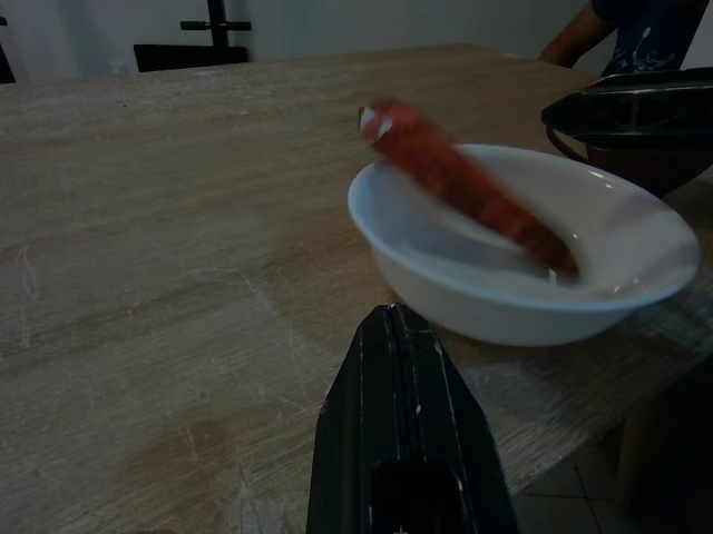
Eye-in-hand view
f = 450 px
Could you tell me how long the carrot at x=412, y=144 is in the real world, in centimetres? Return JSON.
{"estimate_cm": 14.6}
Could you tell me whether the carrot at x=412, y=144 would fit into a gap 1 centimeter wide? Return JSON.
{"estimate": false}
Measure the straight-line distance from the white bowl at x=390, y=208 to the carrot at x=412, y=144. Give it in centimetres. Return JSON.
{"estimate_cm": 4.0}
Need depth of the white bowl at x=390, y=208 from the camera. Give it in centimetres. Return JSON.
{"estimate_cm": 25.4}
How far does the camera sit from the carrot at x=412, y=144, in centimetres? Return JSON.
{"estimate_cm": 22.9}
